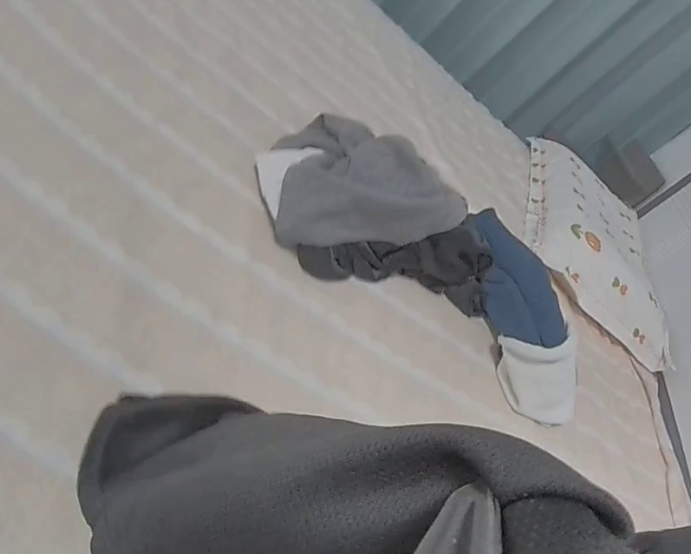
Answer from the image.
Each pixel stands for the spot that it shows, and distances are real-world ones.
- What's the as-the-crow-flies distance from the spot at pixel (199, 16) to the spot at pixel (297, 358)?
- I'd say 51.9cm.
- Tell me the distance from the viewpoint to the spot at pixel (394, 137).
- Roughly 52.0cm from the viewpoint.
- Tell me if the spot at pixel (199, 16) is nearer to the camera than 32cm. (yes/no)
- no
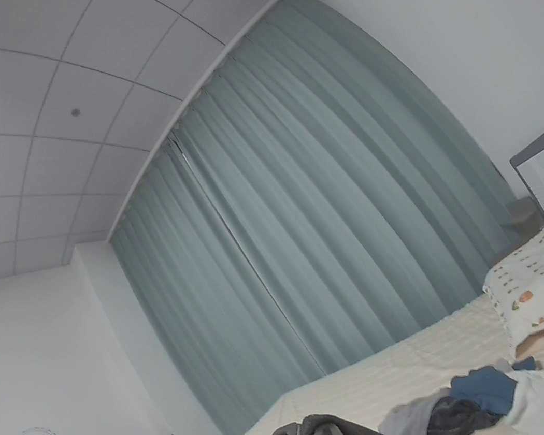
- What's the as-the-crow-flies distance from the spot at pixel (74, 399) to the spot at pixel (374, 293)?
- I'd say 299.8cm.
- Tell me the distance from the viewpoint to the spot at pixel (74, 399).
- Roughly 196.2cm from the viewpoint.
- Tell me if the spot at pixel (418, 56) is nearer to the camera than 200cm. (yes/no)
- yes
